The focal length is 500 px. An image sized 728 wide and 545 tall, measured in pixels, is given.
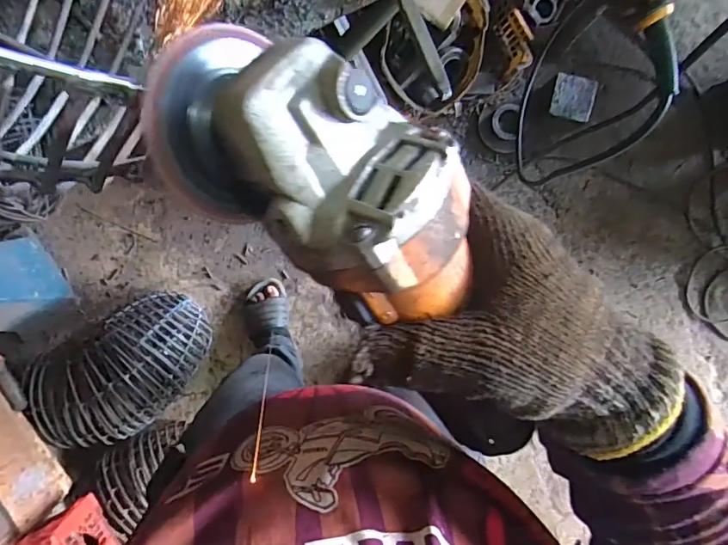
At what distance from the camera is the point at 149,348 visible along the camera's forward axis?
110.7 centimetres

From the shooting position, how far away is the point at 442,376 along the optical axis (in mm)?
206

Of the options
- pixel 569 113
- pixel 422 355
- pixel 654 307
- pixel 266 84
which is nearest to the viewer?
pixel 266 84

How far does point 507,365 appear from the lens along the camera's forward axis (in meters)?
0.203

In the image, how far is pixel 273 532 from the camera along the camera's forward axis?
9.66 inches

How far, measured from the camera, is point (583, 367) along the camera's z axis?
208 millimetres

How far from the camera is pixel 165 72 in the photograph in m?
0.196

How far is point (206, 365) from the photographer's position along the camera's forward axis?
1236mm

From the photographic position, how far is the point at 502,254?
0.214 m

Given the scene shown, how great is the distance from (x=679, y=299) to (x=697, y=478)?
122.4 cm

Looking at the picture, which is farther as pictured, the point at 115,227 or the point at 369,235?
the point at 115,227

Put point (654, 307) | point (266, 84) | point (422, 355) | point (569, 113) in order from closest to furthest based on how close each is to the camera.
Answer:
point (266, 84) → point (422, 355) → point (569, 113) → point (654, 307)

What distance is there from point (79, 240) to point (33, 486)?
0.566 meters

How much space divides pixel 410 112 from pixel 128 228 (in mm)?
744

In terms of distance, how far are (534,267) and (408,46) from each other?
0.983 metres

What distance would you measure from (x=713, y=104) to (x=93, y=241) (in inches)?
61.73

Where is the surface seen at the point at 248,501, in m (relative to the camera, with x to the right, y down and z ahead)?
(-0.061, 0.120, 0.260)

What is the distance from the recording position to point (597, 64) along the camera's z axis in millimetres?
1222

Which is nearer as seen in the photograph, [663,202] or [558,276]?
[558,276]

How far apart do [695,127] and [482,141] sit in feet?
1.716

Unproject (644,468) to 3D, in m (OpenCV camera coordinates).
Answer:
(0.126, 0.089, 0.224)

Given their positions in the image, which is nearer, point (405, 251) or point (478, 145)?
point (405, 251)

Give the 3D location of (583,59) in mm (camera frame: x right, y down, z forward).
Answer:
(551, -534, 1241)
